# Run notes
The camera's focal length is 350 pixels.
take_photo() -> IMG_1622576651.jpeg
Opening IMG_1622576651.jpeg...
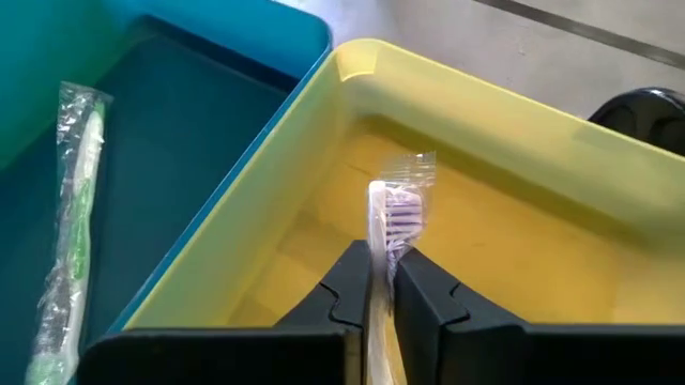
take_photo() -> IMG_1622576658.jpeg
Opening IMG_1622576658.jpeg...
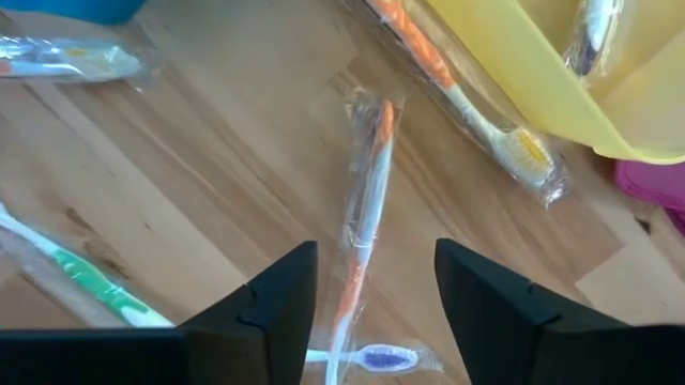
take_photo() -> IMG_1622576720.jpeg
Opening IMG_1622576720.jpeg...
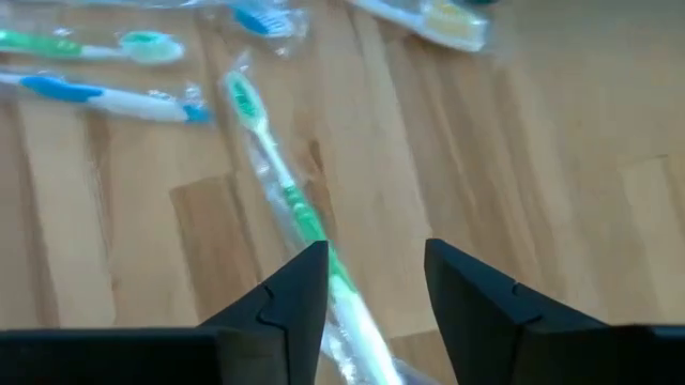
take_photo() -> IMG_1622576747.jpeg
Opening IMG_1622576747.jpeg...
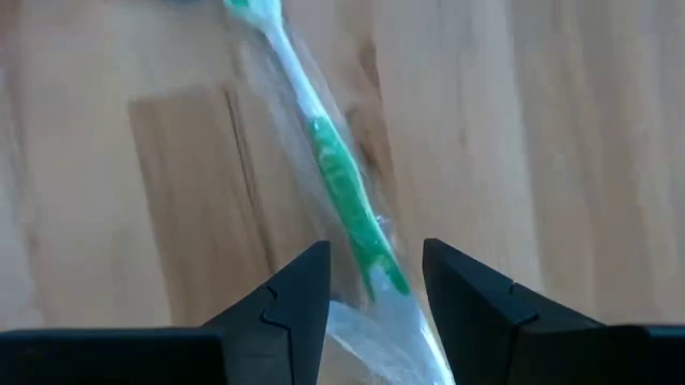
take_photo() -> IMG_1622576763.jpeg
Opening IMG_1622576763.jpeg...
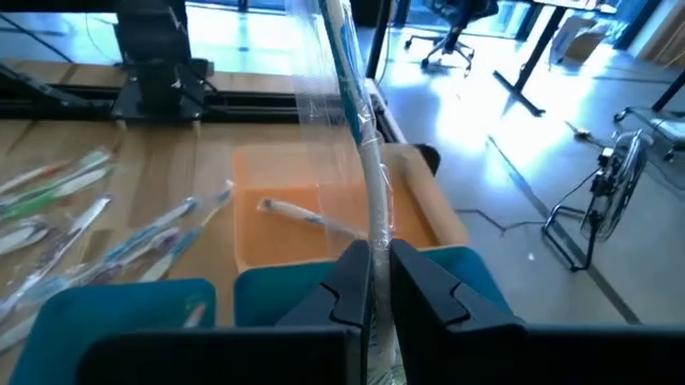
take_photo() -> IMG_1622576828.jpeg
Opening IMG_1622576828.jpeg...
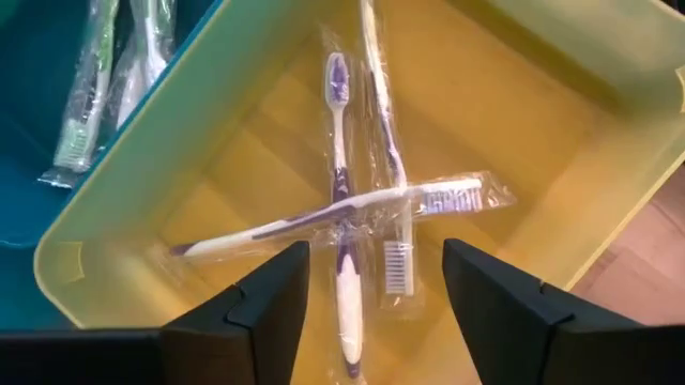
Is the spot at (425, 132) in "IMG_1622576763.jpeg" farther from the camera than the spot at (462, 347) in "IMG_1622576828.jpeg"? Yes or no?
Yes

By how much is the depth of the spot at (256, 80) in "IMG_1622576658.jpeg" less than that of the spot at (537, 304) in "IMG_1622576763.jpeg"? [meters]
1.260 metres

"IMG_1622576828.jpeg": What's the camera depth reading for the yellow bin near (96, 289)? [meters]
0.171 metres

